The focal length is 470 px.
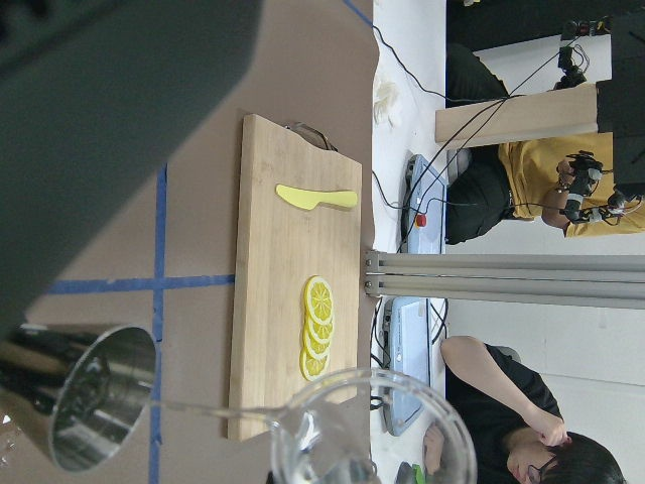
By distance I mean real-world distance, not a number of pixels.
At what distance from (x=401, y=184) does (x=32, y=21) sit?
1.05 meters

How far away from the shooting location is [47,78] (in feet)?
0.26

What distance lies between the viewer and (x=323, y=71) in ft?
2.04

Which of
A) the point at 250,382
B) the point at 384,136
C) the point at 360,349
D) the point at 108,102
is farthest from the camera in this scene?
the point at 384,136

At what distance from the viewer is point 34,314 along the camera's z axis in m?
0.31

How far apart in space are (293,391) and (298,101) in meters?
0.35

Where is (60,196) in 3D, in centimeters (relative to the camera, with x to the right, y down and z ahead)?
(-5.6, -0.9, 9.8)

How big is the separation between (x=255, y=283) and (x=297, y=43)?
0.30 metres

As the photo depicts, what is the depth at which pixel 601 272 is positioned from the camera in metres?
0.55

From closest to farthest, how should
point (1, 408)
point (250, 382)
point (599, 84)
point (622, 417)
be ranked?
point (1, 408), point (250, 382), point (599, 84), point (622, 417)

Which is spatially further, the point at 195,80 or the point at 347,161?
the point at 347,161

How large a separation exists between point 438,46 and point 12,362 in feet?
4.61

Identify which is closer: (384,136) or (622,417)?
(384,136)

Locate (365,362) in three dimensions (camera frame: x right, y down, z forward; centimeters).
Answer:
(6.3, 18.5, 70.5)

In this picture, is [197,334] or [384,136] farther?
[384,136]

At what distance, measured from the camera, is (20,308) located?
0.348 ft

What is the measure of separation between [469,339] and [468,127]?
584 millimetres

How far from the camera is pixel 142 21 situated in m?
0.10

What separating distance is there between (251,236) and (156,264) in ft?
0.35

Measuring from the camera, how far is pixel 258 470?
503 millimetres

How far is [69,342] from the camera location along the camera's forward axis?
142mm

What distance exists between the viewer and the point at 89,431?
6.52 inches

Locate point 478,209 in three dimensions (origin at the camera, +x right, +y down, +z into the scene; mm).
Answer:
(491, -99, 1483)
